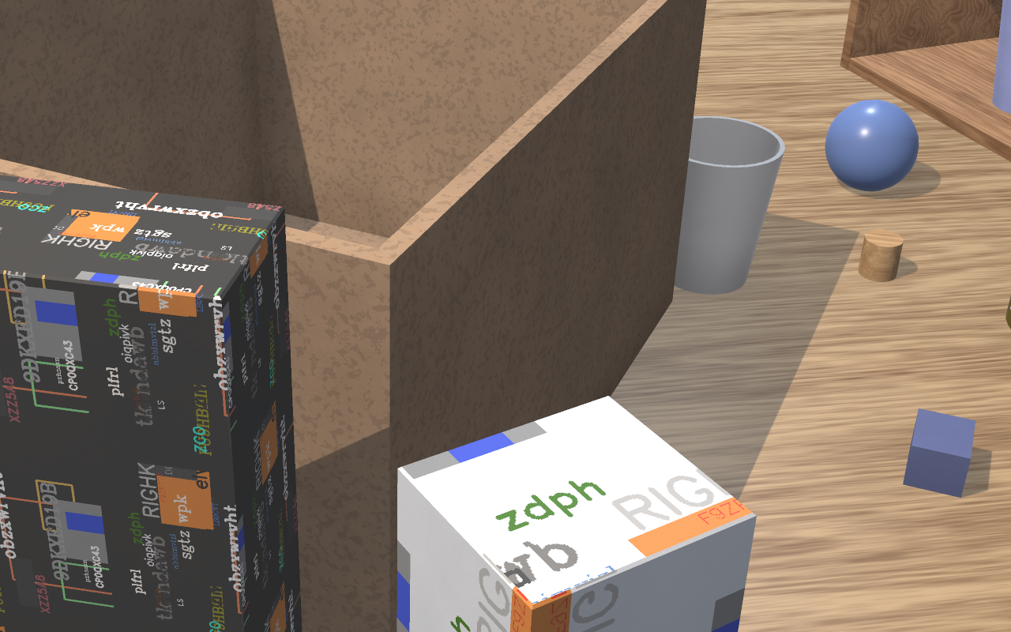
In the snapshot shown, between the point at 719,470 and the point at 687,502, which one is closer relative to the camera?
the point at 687,502

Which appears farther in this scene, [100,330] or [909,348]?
[909,348]

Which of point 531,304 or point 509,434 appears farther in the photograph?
point 531,304

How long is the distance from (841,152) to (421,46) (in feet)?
1.091

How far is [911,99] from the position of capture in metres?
1.217

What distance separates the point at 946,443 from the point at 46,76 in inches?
19.81

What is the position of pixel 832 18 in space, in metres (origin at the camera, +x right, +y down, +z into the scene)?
(0.320, -0.290, 1.408)

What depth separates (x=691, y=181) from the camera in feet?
2.880

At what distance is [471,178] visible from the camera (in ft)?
1.778

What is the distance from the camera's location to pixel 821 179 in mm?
1082

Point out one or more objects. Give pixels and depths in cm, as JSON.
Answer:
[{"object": "cylinder", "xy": [880, 255], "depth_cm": 93.7}, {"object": "block", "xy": [940, 453], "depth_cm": 73.9}]

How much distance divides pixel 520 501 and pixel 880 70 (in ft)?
3.214

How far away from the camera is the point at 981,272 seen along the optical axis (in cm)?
96.3

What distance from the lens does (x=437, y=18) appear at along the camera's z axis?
87.6 centimetres

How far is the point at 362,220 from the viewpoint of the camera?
0.967m

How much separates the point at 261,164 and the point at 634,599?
0.674 metres

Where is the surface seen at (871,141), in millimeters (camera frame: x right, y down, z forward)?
(260, -124, 1024)

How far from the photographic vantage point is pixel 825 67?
128.9 centimetres
